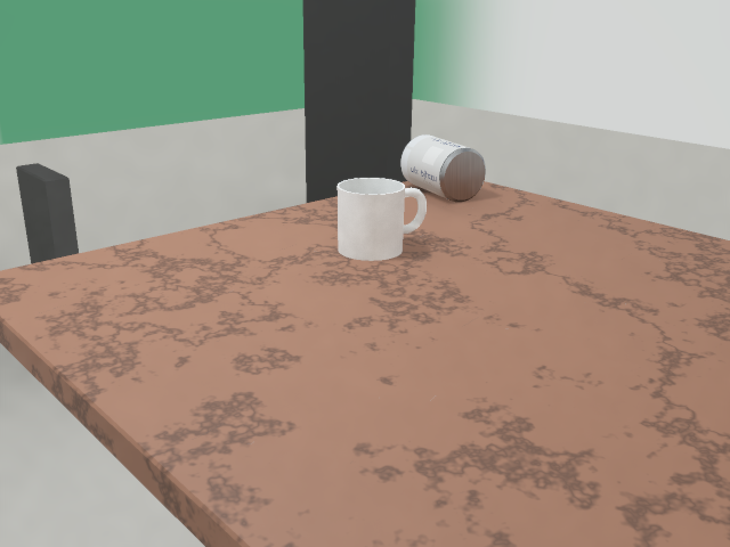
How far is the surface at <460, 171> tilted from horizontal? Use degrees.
Roughly 90 degrees.
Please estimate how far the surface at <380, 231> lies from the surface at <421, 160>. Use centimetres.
Roughly 27.0 cm.
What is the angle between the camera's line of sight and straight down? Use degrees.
Roughly 69 degrees.
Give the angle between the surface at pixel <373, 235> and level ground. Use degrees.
Roughly 89 degrees.
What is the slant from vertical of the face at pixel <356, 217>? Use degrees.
Roughly 1 degree.
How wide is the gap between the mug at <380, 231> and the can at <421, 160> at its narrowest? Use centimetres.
Roughly 15.1 cm.
